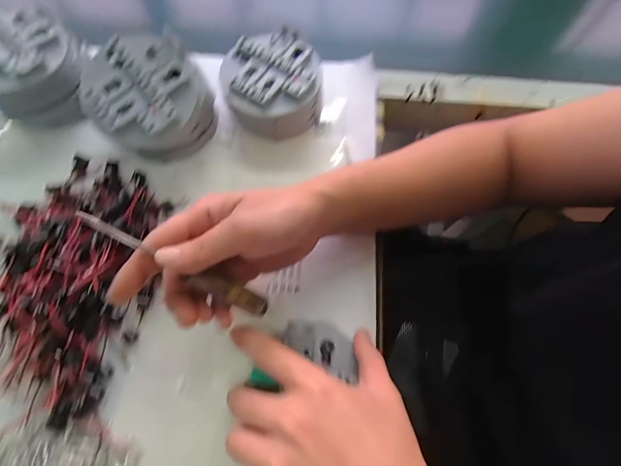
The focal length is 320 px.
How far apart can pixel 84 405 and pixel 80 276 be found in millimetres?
106

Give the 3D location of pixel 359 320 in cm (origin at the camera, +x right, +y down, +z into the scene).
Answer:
(4.5, 7.9, 29.4)

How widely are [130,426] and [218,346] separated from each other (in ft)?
0.300

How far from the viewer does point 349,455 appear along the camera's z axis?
17.6 centimetres

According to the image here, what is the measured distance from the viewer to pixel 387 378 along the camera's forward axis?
0.238 m

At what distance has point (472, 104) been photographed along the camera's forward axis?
38.1 cm

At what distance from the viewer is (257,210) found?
0.222 metres

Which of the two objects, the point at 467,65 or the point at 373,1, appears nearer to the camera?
the point at 373,1

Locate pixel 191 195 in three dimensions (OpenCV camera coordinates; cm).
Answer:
(-12.4, -3.9, 33.5)

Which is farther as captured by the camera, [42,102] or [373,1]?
[373,1]

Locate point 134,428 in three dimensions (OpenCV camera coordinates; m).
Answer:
(-0.144, 0.160, 0.263)

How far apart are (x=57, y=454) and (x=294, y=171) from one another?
0.316 meters

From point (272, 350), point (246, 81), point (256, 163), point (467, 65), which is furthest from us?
point (467, 65)

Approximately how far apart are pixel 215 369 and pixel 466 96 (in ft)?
1.307

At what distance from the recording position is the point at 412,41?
0.853 metres

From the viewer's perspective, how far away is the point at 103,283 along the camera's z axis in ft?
0.887

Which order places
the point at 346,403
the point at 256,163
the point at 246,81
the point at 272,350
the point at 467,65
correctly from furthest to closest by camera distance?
the point at 467,65, the point at 256,163, the point at 246,81, the point at 272,350, the point at 346,403

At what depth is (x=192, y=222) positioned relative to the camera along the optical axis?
0.745 feet

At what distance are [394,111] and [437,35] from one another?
2.029 ft

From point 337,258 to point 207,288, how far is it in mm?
129

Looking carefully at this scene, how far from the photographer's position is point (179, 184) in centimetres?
33.8

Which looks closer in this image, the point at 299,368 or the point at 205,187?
the point at 299,368

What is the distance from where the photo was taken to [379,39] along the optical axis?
86.1 cm
